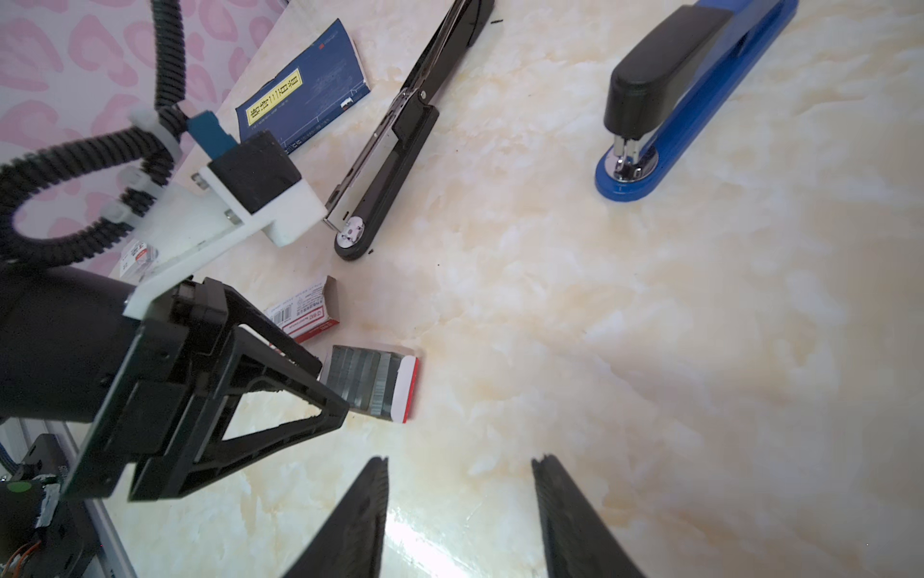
**Quick one, camera's view: which side of the blue stapler is closer to the gripper, right or left?**
left

**If the small white red-labelled box near [306, 314] were pushed to the left in the image, would it end up nearer the photo's centre?**
no

**If the camera pans steadily, which direction, right or left, makes the blue stapler drop out of view soonest?**
left

